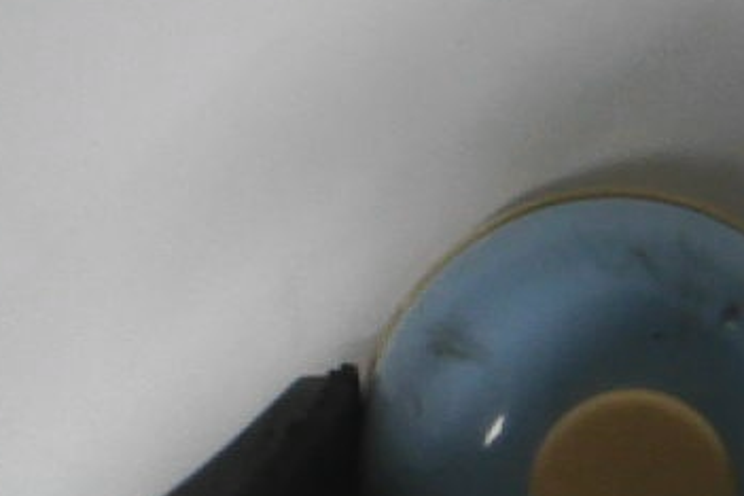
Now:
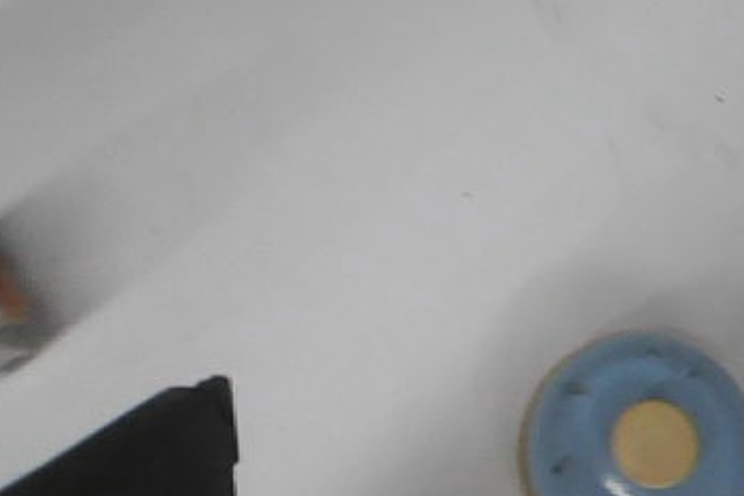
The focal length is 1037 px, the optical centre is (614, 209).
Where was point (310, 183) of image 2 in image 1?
out of view
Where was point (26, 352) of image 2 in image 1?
out of view
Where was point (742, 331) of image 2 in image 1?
out of view
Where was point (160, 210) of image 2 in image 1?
out of view
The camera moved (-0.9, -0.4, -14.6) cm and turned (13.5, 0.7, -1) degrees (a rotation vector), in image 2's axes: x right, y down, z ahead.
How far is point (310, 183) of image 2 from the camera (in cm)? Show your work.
Match in image 1: out of view, so can't triangulate
Estimated depth ≈ 28.2 cm
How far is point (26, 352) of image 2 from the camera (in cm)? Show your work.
Match in image 1: out of view, so can't triangulate
Estimated depth ≈ 26.3 cm
